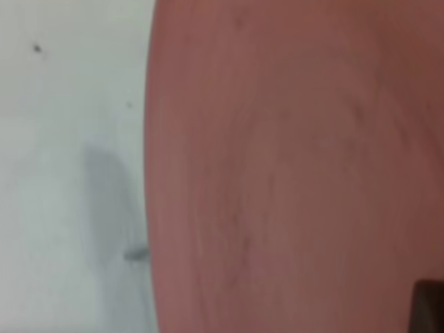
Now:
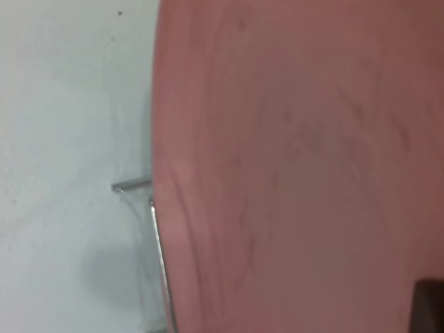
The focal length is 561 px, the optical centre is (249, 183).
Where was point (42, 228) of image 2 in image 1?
[66, 293]
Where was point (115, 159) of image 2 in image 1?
[128, 229]
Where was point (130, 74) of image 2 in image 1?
[140, 155]
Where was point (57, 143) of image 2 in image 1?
[79, 216]
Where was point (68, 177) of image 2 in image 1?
[89, 246]
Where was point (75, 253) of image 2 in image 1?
[95, 315]
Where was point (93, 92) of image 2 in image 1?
[109, 171]
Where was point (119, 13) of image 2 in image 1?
[130, 104]
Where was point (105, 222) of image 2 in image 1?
[121, 286]
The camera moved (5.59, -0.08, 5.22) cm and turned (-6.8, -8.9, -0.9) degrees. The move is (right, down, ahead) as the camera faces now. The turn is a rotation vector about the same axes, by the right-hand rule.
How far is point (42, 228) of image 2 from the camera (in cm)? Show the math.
Match in image 1: (66, 293)
Lens distortion: small
Without the rotation = (66, 293) rotated by (6.8, 8.9, 0.9) degrees = (159, 220)
Disparity in x = 159 - 42 = 117 px
Pixels from centre = 159 - 249 = -90 px
Depth = (focal length * move right - pixels from centre * move ahead) / disparity = (561 * 5.59 - (-90) * 5.22) / 117 = (3135.99 - (-469.8)) / 117 = 3605.79 / 117 = 30.8 cm
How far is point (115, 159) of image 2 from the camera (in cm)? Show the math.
Match in image 1: (128, 229)
Lens distortion: small
Without the rotation = (128, 229) rotated by (6.8, 8.9, 0.9) degrees = (217, 161)
Disparity in x = 217 - 115 = 102 px
Pixels from centre = 217 - 249 = -32 px
Depth = (focal length * move right - pixels from centre * move ahead) / disparity = (561 * 5.59 - (-32) * 5.22) / 102 = (3135.99 - (-167.04)) / 102 = 3303.03 / 102 = 32.4 cm
